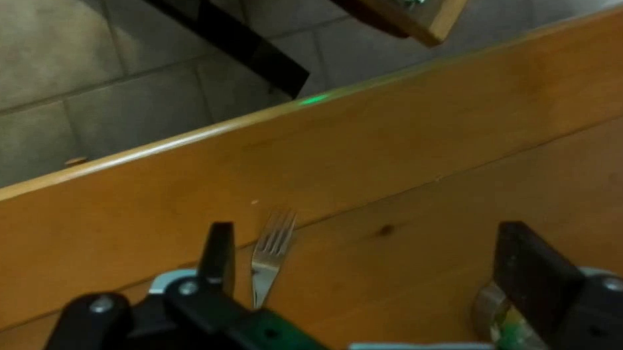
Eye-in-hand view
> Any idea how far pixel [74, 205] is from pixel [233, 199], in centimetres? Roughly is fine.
11 centimetres.
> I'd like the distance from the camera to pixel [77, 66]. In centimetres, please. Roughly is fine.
113 centimetres.
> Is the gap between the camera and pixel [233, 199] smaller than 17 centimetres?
No.
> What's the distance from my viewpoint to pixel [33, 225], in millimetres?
309 millimetres.
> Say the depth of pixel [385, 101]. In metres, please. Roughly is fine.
0.36 metres.
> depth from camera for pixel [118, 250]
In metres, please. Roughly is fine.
0.33 metres.
